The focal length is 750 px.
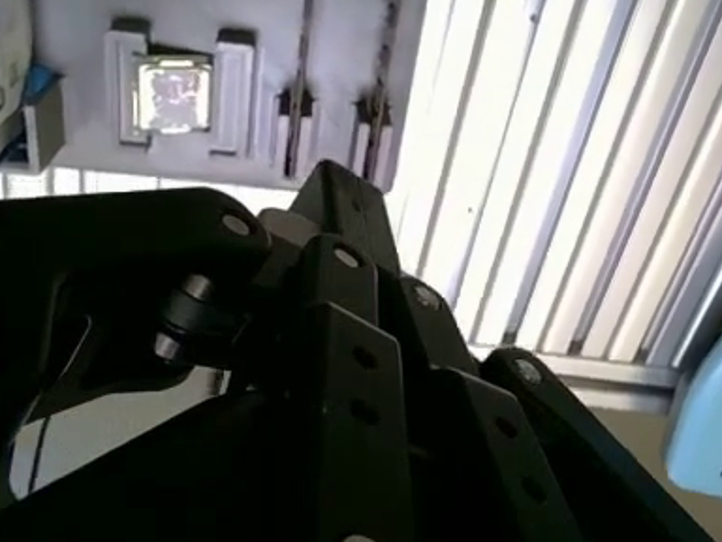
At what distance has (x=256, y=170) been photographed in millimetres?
357

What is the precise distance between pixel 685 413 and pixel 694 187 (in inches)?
4.99

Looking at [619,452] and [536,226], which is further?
[536,226]

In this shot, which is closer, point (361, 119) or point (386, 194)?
point (361, 119)

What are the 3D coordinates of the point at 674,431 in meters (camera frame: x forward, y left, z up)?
(0.435, -0.175, -0.090)

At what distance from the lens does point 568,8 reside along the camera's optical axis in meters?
0.330

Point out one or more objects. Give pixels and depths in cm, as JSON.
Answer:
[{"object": "square silver chip", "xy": [172, 96], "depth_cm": 32.7}, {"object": "ram", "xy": [307, 12], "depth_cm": 31.6}]

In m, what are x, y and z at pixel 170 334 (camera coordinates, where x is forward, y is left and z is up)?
(0.106, 0.027, -0.009)

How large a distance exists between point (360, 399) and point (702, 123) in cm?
33.5

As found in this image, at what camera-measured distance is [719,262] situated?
0.410m

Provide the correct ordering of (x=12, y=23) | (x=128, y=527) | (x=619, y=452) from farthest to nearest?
(x=12, y=23) → (x=619, y=452) → (x=128, y=527)

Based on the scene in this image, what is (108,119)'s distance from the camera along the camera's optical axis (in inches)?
13.26

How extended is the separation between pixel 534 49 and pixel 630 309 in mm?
165

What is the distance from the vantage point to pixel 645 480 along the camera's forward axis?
10.3 centimetres

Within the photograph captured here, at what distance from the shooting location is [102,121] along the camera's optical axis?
33.8cm

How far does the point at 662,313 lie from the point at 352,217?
0.335 m

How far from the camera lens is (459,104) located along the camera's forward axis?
13.87 inches

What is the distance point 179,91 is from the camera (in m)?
0.326
